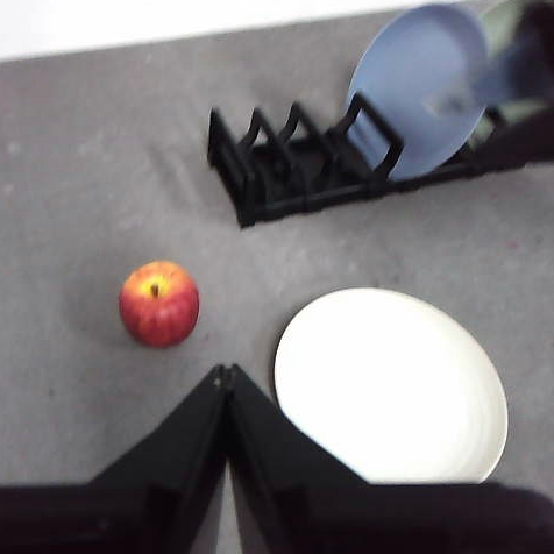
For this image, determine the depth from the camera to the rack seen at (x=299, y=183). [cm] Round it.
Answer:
61
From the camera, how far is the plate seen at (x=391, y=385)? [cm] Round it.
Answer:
48
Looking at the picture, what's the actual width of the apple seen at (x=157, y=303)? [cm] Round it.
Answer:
7
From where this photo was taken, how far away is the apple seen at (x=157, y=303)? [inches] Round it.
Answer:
18
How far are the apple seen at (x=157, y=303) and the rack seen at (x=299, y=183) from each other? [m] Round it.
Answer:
0.25
